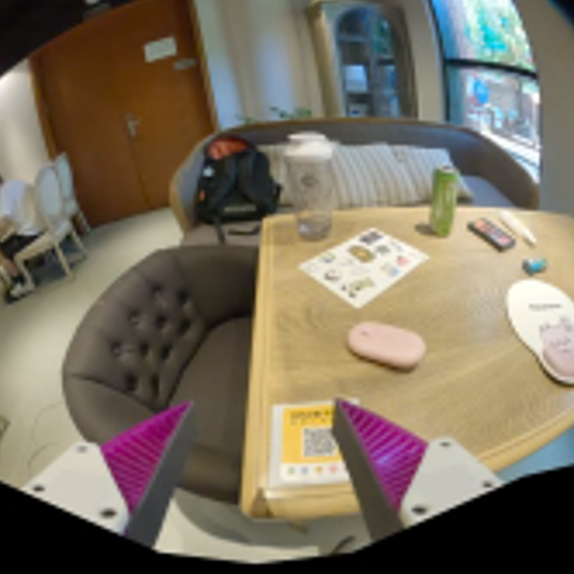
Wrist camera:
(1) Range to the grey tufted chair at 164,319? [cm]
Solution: ~69.6 cm
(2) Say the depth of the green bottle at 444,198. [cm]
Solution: ~54.7 cm
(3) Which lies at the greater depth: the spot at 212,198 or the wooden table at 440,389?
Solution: the spot at 212,198
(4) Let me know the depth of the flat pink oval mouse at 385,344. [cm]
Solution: ~37.1 cm
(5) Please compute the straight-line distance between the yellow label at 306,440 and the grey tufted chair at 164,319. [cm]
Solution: ~52.0 cm
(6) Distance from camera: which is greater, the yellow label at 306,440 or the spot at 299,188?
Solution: the spot at 299,188
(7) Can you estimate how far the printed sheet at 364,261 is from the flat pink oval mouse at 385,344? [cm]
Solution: ~21.4 cm
